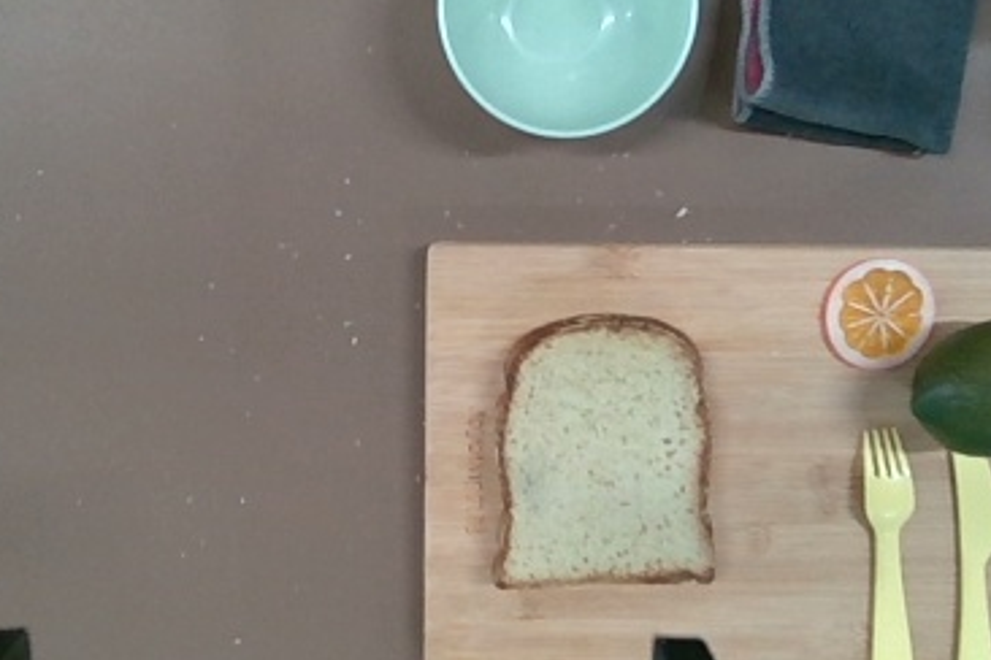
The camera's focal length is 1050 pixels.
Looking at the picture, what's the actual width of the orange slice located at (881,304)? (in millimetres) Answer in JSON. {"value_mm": 57}
